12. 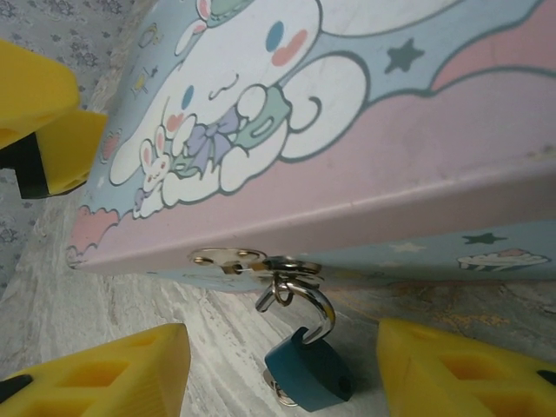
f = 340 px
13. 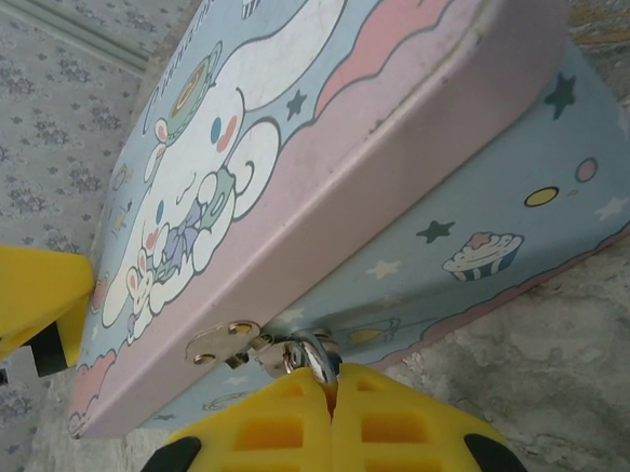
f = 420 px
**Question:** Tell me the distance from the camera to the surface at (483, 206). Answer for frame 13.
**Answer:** approximately 7.3 cm

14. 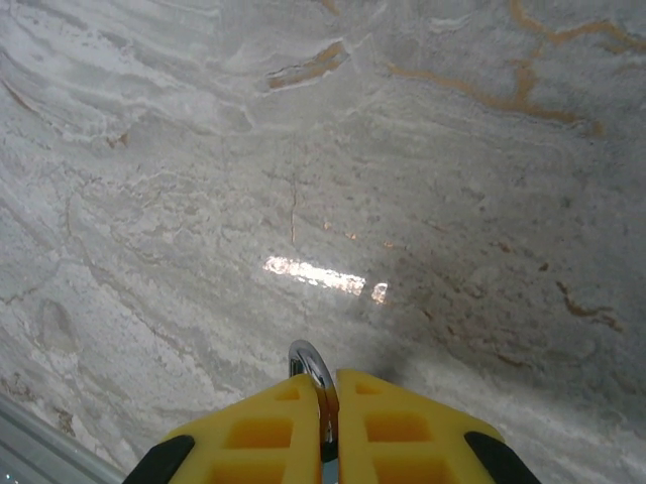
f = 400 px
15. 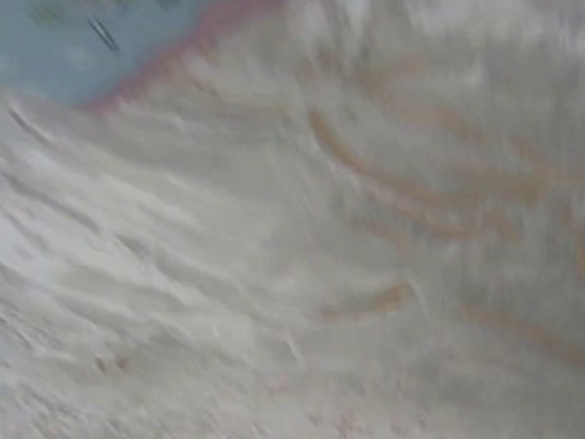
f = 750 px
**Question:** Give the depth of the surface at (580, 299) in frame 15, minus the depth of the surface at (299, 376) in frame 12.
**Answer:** 4.6 cm

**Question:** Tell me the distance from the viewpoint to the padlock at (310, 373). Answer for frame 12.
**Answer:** approximately 9.9 cm

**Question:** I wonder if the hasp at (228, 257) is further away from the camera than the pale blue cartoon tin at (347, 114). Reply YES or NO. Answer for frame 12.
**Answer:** YES

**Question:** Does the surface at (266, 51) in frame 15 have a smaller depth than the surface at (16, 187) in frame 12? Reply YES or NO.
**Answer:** YES

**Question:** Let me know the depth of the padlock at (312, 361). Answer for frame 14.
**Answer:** approximately 9.1 cm

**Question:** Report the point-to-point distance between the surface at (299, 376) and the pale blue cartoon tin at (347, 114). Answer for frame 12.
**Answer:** approximately 8.2 cm

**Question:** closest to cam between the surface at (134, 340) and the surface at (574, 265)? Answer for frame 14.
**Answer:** the surface at (574, 265)

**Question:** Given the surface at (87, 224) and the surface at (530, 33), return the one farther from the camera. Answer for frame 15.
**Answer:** the surface at (87, 224)

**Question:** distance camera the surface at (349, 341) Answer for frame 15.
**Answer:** approximately 17.6 cm

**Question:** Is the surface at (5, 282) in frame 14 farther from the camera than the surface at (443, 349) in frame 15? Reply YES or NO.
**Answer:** YES

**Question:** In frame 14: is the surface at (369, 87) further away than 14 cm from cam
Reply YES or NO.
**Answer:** NO

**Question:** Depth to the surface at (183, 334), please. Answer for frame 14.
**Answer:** approximately 15.3 cm

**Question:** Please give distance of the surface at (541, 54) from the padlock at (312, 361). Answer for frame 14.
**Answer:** approximately 8.2 cm

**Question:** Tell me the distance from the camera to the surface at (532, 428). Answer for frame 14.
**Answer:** approximately 10.1 cm

